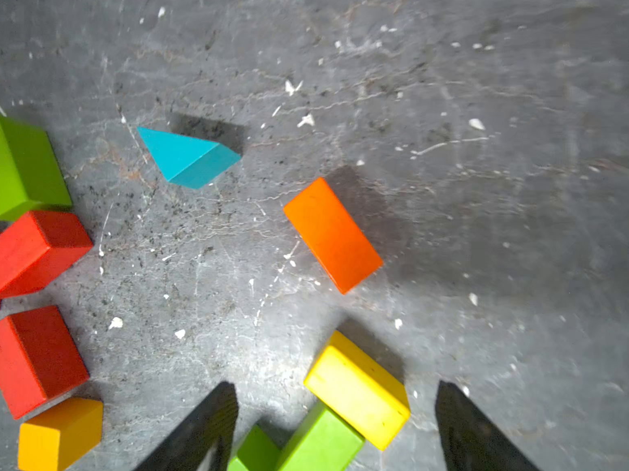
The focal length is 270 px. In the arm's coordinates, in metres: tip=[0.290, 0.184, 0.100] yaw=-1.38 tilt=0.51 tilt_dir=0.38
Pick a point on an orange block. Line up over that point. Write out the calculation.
Orange block: pixel (328, 230)
Going straight down, the gripper lands at: (357, 323)
Offset right in the picture: about -0.015 m
Offset up in the picture: about 0.057 m
Picture right, in the arm's axes = (cos(yaw), sin(yaw)) = (cos(-1.38), sin(-1.38)) = (0.190, -0.982)
Picture up, in the arm's axes = (-sin(yaw), cos(yaw)) = (0.982, 0.190)
Move = offset right * picture right + offset up * picture up = -0.015 * (0.190, -0.982) + 0.057 * (0.982, 0.190) = (0.053, 0.026) m
Target = tip + move = (0.290, 0.184) + (0.053, 0.026) = (0.343, 0.210) m
Length of the move = sqrt(0.053^2 + 0.026^2) = 0.059 m
Lined up already (within 0.02 m)? 0.059 >= 0.02, so no
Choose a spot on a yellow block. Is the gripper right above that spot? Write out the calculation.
Yellow block: pixel (347, 379)
Going straight down, the gripper lands at: (357, 323)
Offset right in the picture: about -0.005 m
Offset up in the picture: about -0.024 m
Picture right, in the arm's axes = (cos(yaw), sin(yaw)) = (cos(-1.38), sin(-1.38)) = (0.190, -0.982)
Picture up, in the arm's axes = (-sin(yaw), cos(yaw)) = (0.982, 0.190)
Move = offset right * picture right + offset up * picture up = -0.005 * (0.190, -0.982) + (-0.024) * (0.982, 0.190) = (-0.025, 0.000) m
Target = tip + move = (0.290, 0.184) + (-0.025, 0.000) = (0.265, 0.184) m
Length of the move = sqrt((-0.025)^2 + 0.000^2) = 0.025 m
Lined up (within 0.02 m)? 0.025 >= 0.02, so no
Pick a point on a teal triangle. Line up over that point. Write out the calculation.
Teal triangle: pixel (174, 149)
Going straight down, the gripper lands at: (357, 323)
Offset right in the picture: about -0.111 m
Offset up in the picture: about 0.102 m
Picture right, in the arm's axes = (cos(yaw), sin(yaw)) = (cos(-1.38), sin(-1.38)) = (0.190, -0.982)
Picture up, in the arm's axes = (-sin(yaw), cos(yaw)) = (0.982, 0.190)
Move = offset right * picture right + offset up * picture up = -0.111 * (0.190, -0.982) + 0.102 * (0.982, 0.190) = (0.079, 0.128) m
Target = tip + move = (0.290, 0.184) + (0.079, 0.128) = (0.369, 0.312) m
Length of the move = sqrt(0.079^2 + 0.128^2) = 0.150 m
Lined up already (within 0.02 m)? 0.150 >= 0.02, so no
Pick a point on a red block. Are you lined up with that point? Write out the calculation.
Red block: pixel (44, 242)
Going straight down, the gripper lands at: (357, 323)
Offset right in the picture: about -0.200 m
Offset up in the picture: about 0.049 m
Picture right, in the arm's axes = (cos(yaw), sin(yaw)) = (cos(-1.38), sin(-1.38)) = (0.190, -0.982)
Picture up, in the arm's axes = (-sin(yaw), cos(yaw)) = (0.982, 0.190)
Move = offset right * picture right + offset up * picture up = -0.200 * (0.190, -0.982) + 0.049 * (0.982, 0.190) = (0.010, 0.206) m
Target = tip + move = (0.290, 0.184) + (0.010, 0.206) = (0.300, 0.390) m
Length of the move = sqrt(0.010^2 + 0.206^2) = 0.206 m
Lined up (within 0.02 m)? 0.206 >= 0.02, so no
